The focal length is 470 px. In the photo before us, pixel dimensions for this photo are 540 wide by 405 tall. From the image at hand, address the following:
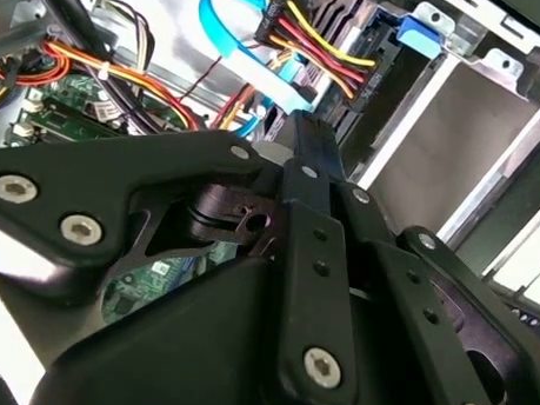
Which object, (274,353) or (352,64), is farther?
(352,64)

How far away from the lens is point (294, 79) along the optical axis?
0.257 m

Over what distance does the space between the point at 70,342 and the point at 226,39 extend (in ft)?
0.388

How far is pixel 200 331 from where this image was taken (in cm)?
7.2

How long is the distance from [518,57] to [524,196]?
0.185 ft

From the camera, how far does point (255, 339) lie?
0.247 feet

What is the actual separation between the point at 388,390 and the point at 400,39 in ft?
0.444

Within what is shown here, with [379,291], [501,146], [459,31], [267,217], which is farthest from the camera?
[501,146]

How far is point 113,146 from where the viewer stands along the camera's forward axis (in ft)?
0.304

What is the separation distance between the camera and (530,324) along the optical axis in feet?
1.487

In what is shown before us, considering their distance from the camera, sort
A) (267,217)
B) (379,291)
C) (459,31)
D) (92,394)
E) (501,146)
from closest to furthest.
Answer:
(92,394) → (379,291) → (267,217) → (459,31) → (501,146)

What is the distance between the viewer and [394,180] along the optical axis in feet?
1.048

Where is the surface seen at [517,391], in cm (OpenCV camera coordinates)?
(4.7, 3.6, 9.0)

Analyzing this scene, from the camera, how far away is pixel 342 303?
79 mm

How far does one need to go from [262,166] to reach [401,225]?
0.186m

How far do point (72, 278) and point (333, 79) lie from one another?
15.3cm

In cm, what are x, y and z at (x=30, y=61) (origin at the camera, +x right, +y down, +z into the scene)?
(-15.9, -9.3, 30.1)

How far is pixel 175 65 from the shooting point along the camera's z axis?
33.5 centimetres

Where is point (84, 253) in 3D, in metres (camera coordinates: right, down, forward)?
(-0.027, 0.007, 0.069)

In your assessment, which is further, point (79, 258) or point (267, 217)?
point (267, 217)

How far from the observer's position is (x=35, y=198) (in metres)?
0.073

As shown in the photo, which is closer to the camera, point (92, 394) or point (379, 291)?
point (92, 394)

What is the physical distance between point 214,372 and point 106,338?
16 millimetres
